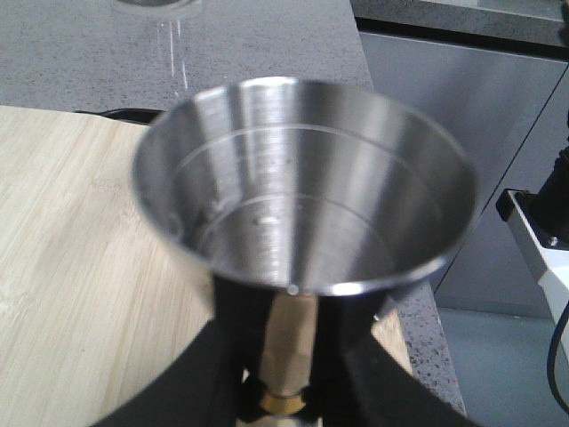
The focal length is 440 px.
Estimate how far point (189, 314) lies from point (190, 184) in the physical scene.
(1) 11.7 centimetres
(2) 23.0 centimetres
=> 1
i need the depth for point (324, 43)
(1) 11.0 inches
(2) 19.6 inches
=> 2
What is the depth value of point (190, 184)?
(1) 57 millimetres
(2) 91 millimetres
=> 2
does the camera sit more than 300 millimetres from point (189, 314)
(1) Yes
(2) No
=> 2
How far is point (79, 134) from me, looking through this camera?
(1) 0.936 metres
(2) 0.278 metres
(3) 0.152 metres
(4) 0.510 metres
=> 2
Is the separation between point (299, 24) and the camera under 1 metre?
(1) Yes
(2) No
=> 1
